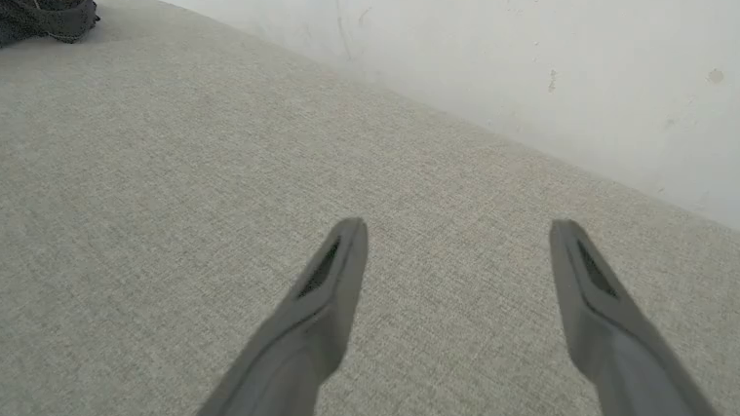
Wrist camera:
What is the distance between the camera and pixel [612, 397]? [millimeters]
68
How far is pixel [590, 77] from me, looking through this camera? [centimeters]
36.6
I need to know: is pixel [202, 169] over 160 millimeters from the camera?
yes
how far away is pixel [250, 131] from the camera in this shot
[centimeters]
30.0
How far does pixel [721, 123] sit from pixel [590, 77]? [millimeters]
106
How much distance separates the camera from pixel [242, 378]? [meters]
0.079
